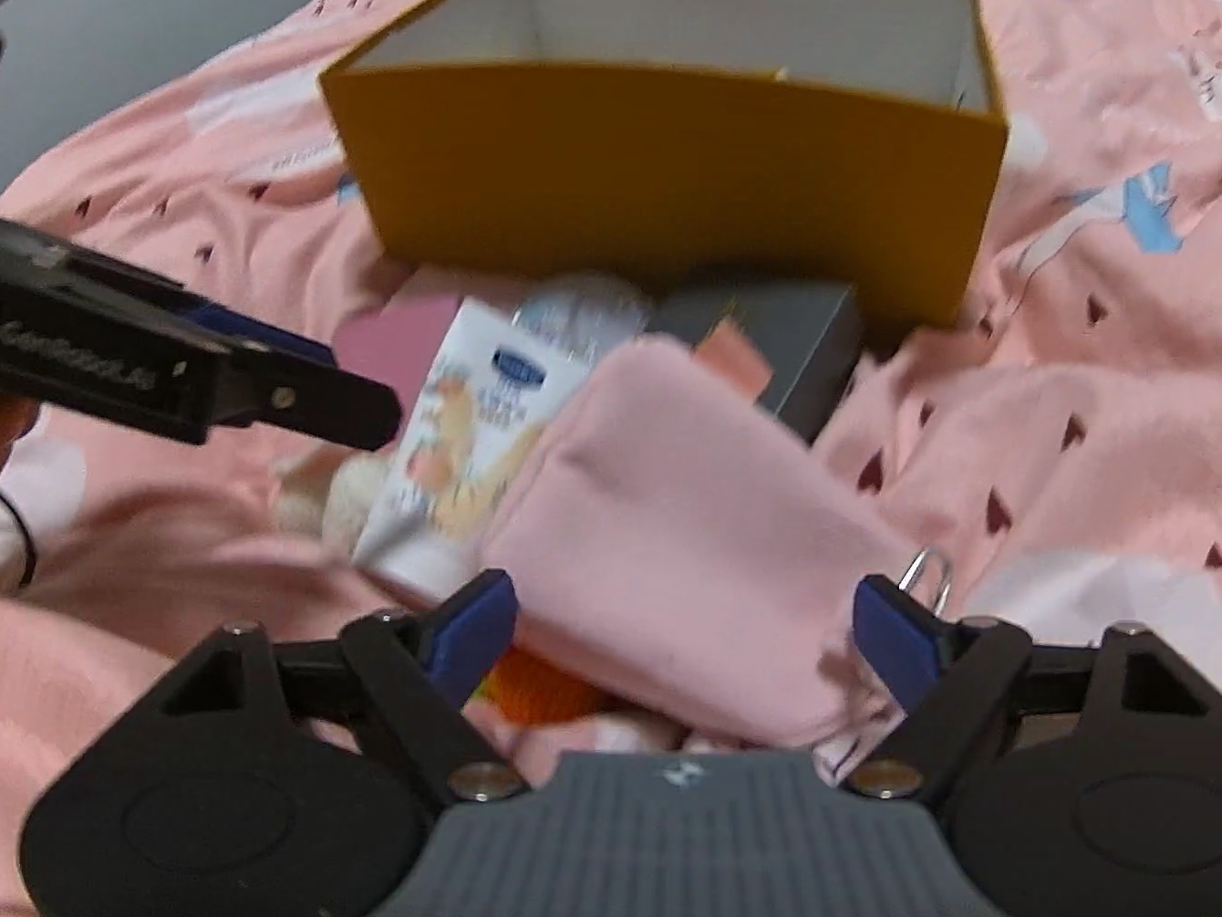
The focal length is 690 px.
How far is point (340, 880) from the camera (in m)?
0.04
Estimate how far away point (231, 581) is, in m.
0.19
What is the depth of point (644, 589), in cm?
15.1
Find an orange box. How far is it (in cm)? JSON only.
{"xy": [644, 109], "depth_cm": 23.9}
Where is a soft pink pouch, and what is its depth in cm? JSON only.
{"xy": [679, 550], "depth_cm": 15.5}
